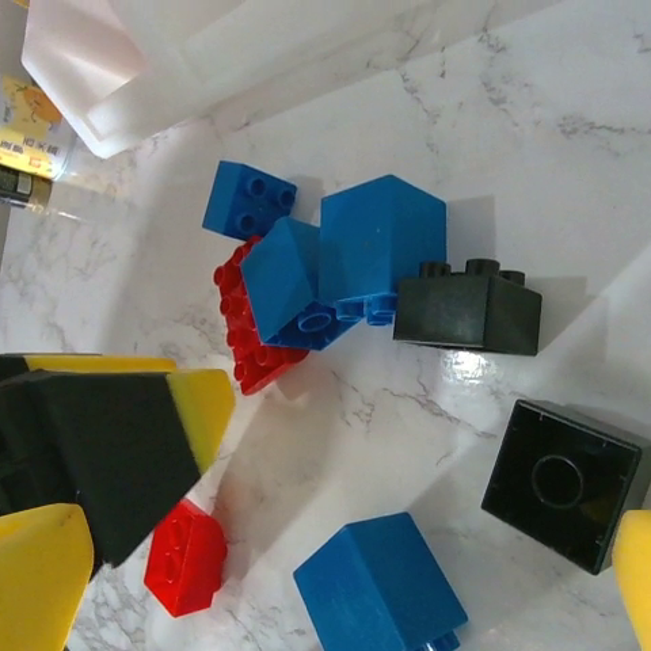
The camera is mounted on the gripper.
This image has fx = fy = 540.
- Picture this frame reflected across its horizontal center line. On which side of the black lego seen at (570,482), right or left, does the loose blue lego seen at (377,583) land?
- left
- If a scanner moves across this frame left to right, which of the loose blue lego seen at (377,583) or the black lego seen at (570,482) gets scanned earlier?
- the loose blue lego
